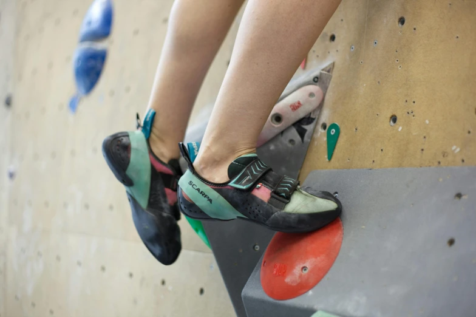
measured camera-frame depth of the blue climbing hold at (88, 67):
67 inches
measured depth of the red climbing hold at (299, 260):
35 inches
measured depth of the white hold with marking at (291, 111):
42 inches
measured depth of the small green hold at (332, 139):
41 inches
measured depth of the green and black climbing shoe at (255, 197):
35 inches
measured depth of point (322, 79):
42 inches
